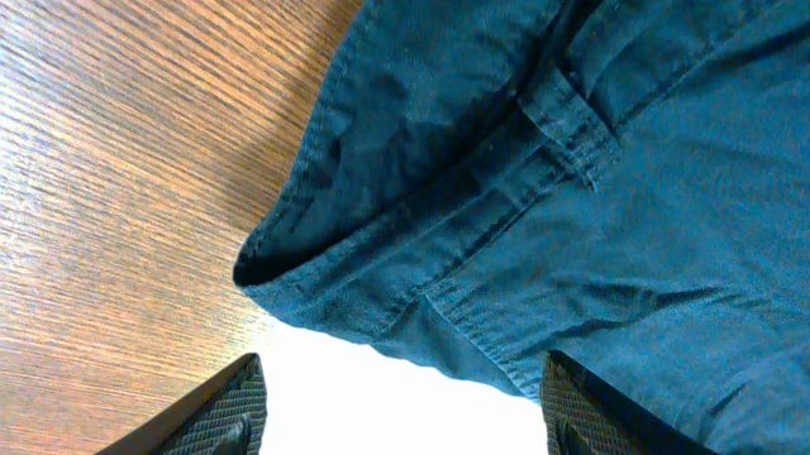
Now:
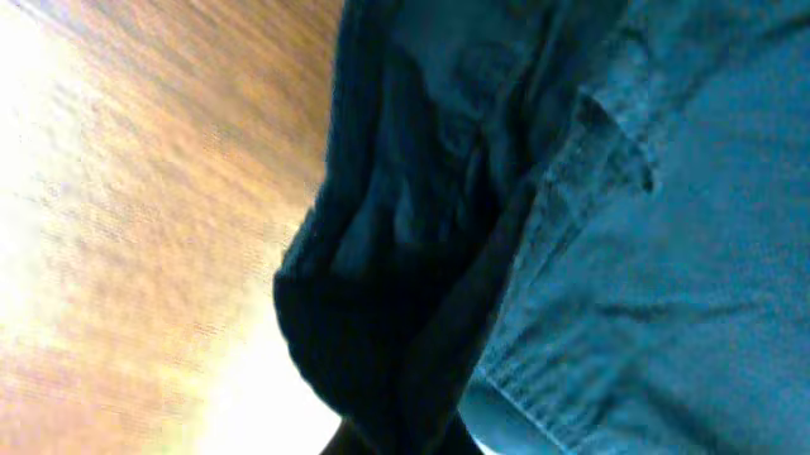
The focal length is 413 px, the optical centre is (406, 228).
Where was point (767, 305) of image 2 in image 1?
[725, 301]
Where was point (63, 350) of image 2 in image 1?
[115, 360]
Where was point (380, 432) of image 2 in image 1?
on the gripper
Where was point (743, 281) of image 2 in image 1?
[705, 283]
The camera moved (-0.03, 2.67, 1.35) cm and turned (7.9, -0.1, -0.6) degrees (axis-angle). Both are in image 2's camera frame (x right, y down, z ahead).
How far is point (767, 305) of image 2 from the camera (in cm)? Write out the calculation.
Same point in image 1: (725, 301)
Lens distortion: small
Corrected for the turn = (725, 301) rotated by (-7.9, 0.1, 0.6) degrees = (736, 365)
Disparity in y = 365 − 305 = 60 px
Pixels from centre = 365 − 228 = 137 px
Depth = (focal length × move down − pixels from centre × move ahead) ÷ disparity = (413 × 2.67 − 137 × 1.35) ÷ 60 = (1102.71 − 184.95) ÷ 60 = 917.76 ÷ 60 = 15.3 cm
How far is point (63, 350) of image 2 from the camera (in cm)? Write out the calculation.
Same point in image 1: (115, 360)
Lens distortion: small
Corrected for the turn = (115, 360) rotated by (-7.9, 0.1, 0.6) degrees = (98, 423)
Disparity in y = 423 − 350 = 73 px
Pixels from centre = 423 − 228 = 195 px
Depth = (focal length × move down − pixels from centre × move ahead) ÷ disparity = (413 × 2.67 − 195 × 1.35) ÷ 73 = (1102.71 − 263.25) ÷ 73 = 839.46 ÷ 73 = 11.5 cm
